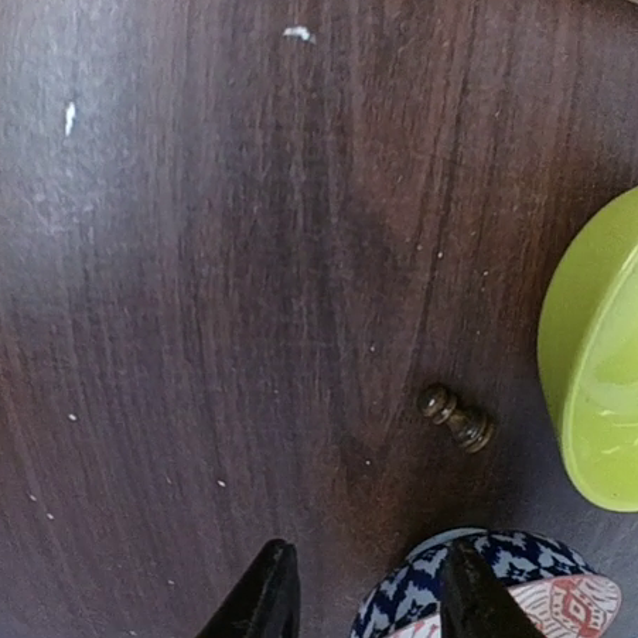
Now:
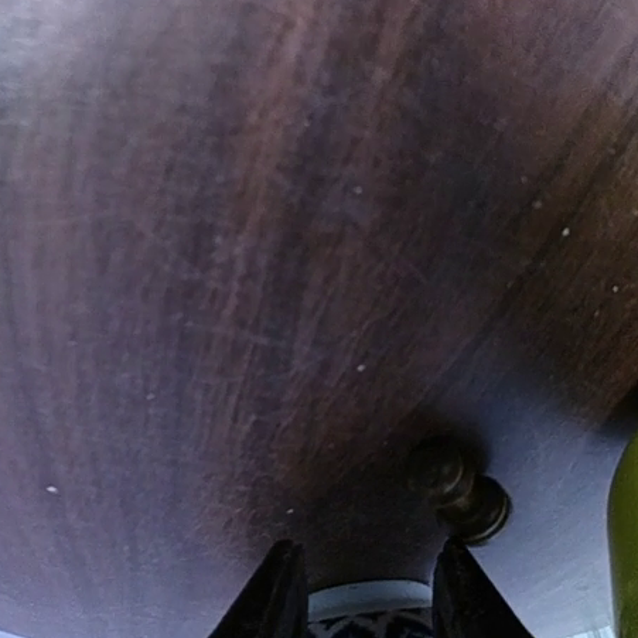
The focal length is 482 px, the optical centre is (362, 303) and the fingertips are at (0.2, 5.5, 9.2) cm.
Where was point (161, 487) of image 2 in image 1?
[289, 458]
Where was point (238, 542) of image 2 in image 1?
[343, 502]
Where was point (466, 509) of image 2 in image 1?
[456, 427]
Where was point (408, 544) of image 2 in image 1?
[456, 484]
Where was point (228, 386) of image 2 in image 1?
[313, 375]
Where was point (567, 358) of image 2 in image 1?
[482, 318]
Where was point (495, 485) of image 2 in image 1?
[476, 406]
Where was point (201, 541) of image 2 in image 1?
[320, 506]
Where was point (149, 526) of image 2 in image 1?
[284, 501]
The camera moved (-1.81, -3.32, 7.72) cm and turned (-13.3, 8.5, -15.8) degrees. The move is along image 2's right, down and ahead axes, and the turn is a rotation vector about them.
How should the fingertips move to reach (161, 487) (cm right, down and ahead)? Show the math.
Same point in image 1: (289, 458)
Lens distortion: large, but it mostly cancels out here
Without the rotation = (289, 458) rotated by (13.3, -8.5, 15.8) degrees = (194, 311)
Parallax in y = 311 - 487 = -176 px
Pixels from centre = 311 - 303 = 8 px
Depth = (focal length * move down - pixels from centre * move ahead) / parallax = (482 * (-3.32) - 8 * 7.72) / (-176) = (-1600.24 - 61.76) / (-176) = -1662 / (-176) = 9.4 cm
Right of the camera ~ -4.4 cm
Down from the camera ~ 4.0 cm
From the fingertips = (right, down, depth) - fingertips = (-4.4, 4.0, 9.4) - (0.2, 5.5, 9.2) = (-4.6, -1.5, 0.2) cm
Is that point where the fingertips would close? maybe
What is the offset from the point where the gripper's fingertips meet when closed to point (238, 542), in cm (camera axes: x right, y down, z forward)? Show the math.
Same point in image 1: (343, 502)
Lens distortion: large, but it mostly cancels out here
Without the rotation = (343, 502) rotated by (13.3, -8.5, 15.8) degrees = (238, 363)
Parallax in y = 363 - 542 = -179 px
Pixels from centre = 363 - 303 = 60 px
Depth = (focal length * move down - pixels from centre * move ahead) / parallax = (482 * (-3.32) - 60 * 7.72) / (-179) = (-1600.24 - 463.2) / (-179) = -2063.44 / (-179) = 11.5 cm
Right of the camera ~ -3.3 cm
Down from the camera ~ 6.4 cm
From the fingertips = (right, down, depth) - fingertips = (-3.3, 6.4, 11.5) - (0.2, 5.5, 9.2) = (-3.5, 0.9, 2.3) cm
Is that point where the fingertips would close? no
